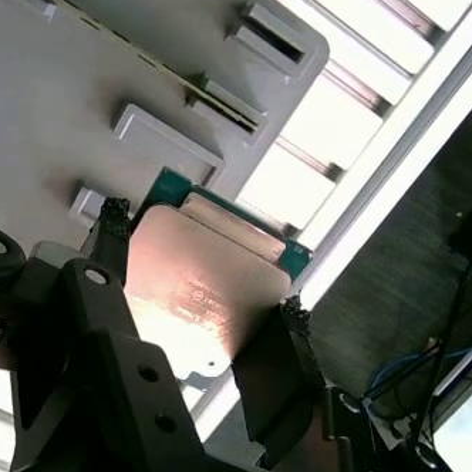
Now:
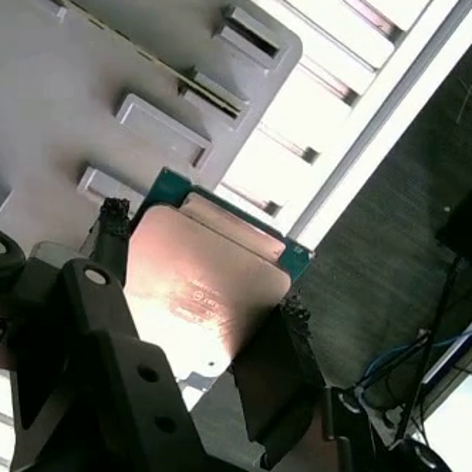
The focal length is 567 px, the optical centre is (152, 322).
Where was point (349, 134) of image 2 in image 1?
[379, 149]
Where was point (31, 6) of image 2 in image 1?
[17, 4]
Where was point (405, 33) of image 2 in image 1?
[447, 34]
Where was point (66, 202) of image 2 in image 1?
[56, 226]
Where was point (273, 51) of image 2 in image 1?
[297, 56]
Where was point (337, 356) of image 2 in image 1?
[344, 364]
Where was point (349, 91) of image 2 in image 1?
[380, 101]
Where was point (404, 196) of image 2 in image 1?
[415, 201]
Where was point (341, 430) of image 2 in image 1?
on the gripper
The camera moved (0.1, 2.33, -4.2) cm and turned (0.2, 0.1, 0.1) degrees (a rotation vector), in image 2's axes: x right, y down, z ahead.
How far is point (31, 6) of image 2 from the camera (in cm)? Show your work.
In image 1: (17, 4)
Lens distortion: too large to triangulate
Depth: about 30.0 cm
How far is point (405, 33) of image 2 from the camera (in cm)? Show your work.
In image 1: (447, 34)
Lens distortion: too large to triangulate
Depth: about 31.9 cm
